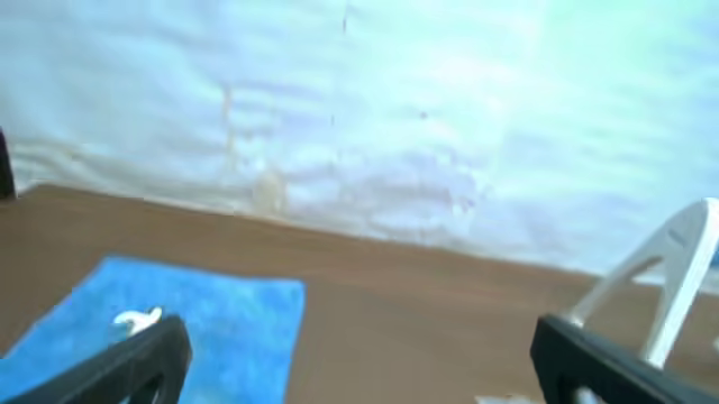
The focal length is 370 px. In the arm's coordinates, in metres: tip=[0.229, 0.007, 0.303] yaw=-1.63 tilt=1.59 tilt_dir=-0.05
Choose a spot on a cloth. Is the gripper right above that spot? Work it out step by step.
Cloth: pixel (225, 320)
Spot straight below the gripper: below the picture
Offset right in the picture: about -0.129 m
Offset up in the picture: about 0.279 m
Picture right, in the arm's axes = (cos(yaw), sin(yaw)) = (cos(-1.63), sin(-1.63)) = (-0.059, -0.998)
Picture up, in the arm's axes = (-sin(yaw), cos(yaw)) = (0.998, -0.059)
Move = offset right * picture right + offset up * picture up = -0.129 * (-0.059, -0.998) + 0.279 * (0.998, -0.059) = (0.286, 0.112) m
Goal = tip + move = (0.229, 0.007) + (0.286, 0.112) = (0.515, 0.119) m
Distance to move = sqrt(0.286^2 + 0.112^2) = 0.307 m
Lined up (within 0.02 m)? 0.307 >= 0.02, so no
